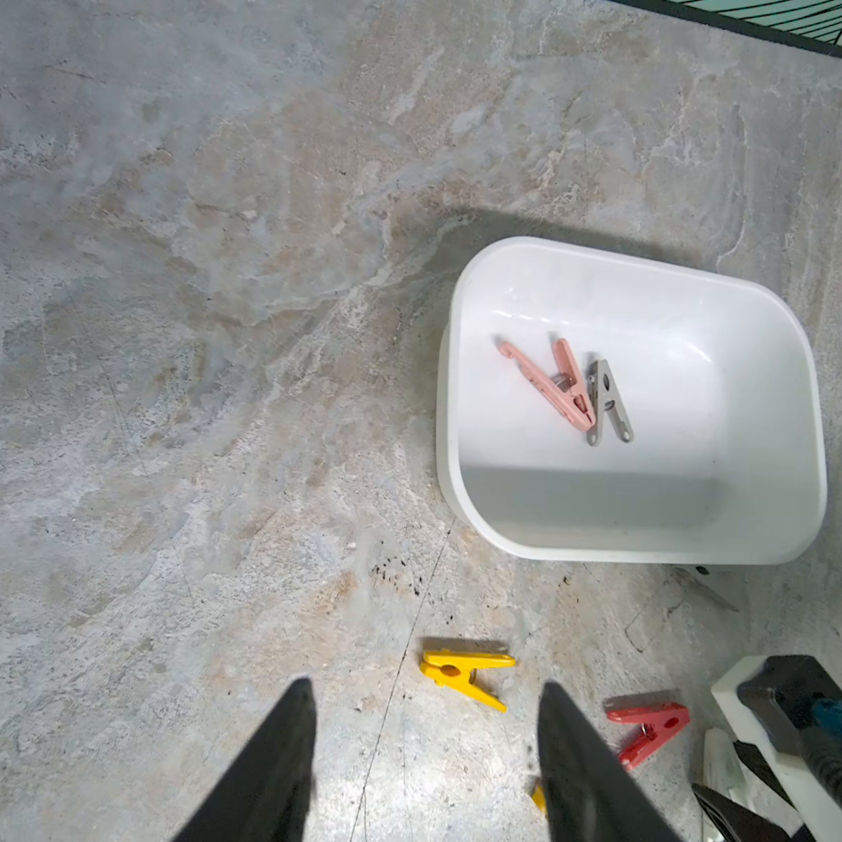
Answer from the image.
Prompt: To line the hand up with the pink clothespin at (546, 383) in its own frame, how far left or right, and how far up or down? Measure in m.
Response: right 0.080 m, down 0.027 m

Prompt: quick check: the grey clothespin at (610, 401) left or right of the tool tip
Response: right

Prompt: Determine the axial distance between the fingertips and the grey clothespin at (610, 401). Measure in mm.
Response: 240 mm

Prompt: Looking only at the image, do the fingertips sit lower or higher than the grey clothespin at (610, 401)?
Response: lower

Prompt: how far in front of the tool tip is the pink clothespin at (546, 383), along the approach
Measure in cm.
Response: 22.9 cm

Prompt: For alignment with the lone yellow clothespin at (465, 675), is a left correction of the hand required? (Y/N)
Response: N

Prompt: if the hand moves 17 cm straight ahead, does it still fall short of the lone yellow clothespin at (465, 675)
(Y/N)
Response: N

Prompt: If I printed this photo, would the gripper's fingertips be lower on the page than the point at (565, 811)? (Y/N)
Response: N

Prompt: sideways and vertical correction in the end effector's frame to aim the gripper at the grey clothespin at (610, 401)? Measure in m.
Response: right 0.129 m, down 0.044 m

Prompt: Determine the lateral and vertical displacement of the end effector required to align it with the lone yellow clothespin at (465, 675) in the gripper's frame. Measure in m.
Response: right 0.023 m, down 0.153 m

